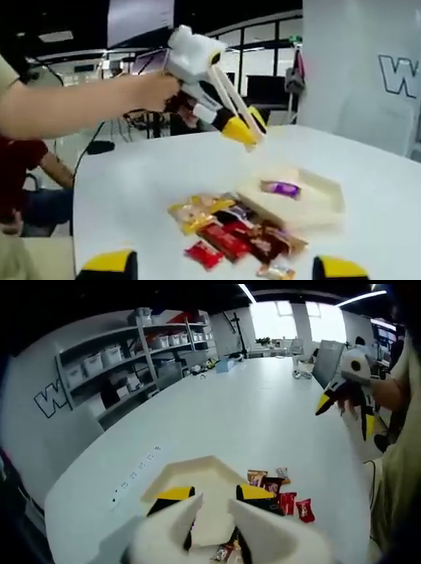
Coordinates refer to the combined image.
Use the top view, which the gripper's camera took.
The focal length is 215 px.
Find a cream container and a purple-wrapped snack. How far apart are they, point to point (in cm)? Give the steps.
Cream container: at (297, 203), depth ≈ 38.1 cm
Purple-wrapped snack: at (280, 190), depth ≈ 41.1 cm
Offset in the image plane ≈ 3.5 cm
Depth offset = 41.1 - 38.1 = 3.0 cm
Straight-line distance = √(offset in the image plane² + depth offset²) = √(3.5² + 3.0²) = 4.6 cm
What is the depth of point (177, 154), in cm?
62.6
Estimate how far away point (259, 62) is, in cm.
390.1
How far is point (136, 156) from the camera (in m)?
0.601
